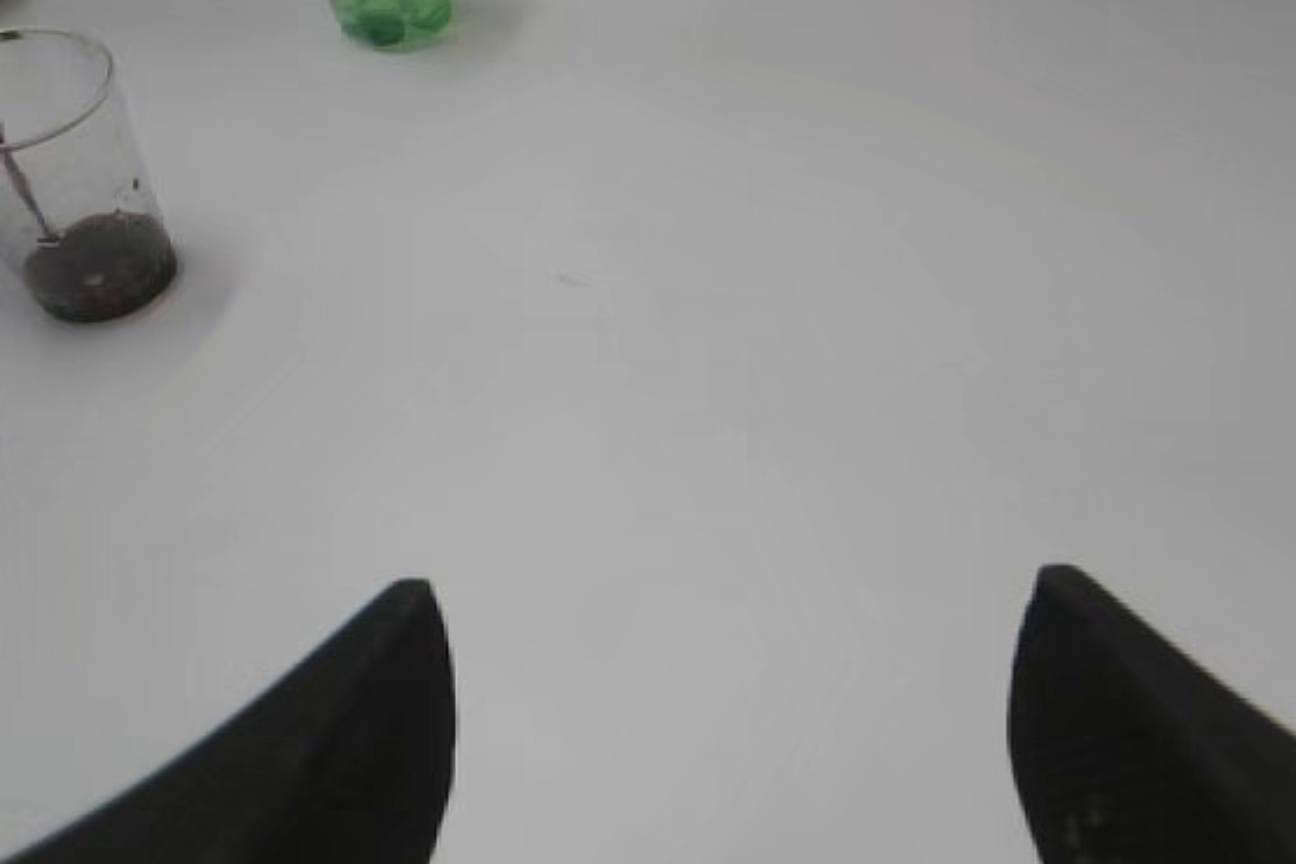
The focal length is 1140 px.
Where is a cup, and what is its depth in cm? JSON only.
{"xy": [75, 176], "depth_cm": 39.2}
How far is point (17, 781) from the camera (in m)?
0.33
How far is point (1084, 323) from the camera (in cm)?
45.6
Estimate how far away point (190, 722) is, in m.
0.34
